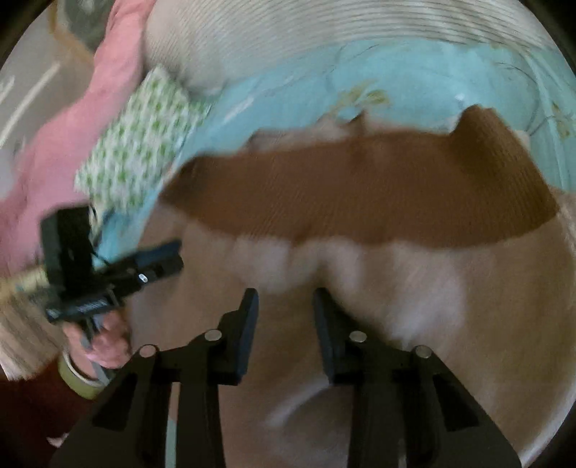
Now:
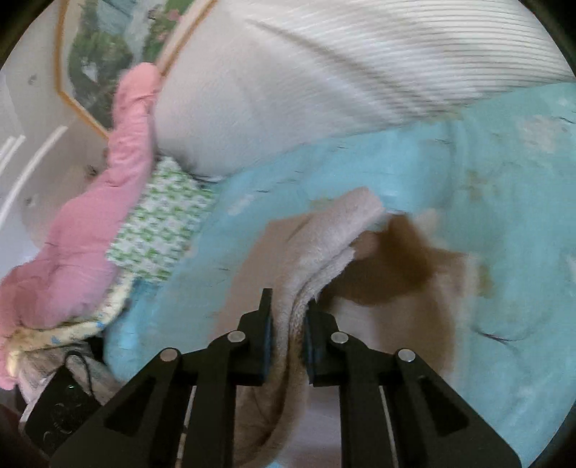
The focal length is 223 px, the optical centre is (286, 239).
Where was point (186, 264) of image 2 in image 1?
[161, 187]
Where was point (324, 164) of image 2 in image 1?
[360, 58]
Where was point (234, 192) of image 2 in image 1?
[232, 98]
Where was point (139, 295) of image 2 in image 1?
[112, 228]
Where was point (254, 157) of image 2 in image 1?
[262, 60]
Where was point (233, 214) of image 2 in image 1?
[227, 119]
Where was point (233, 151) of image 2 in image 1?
[237, 53]
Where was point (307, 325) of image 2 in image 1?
on the gripper
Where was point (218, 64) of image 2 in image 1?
out of view
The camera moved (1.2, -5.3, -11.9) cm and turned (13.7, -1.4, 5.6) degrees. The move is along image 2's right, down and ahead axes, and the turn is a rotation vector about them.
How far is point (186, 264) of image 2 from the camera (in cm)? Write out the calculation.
Same point in image 1: (161, 187)
Lens distortion: too large to triangulate
Depth ~ 57.1 cm
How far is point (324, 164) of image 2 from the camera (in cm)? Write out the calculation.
Same point in image 1: (360, 58)
Lens distortion: too large to triangulate
Depth ~ 36.2 cm
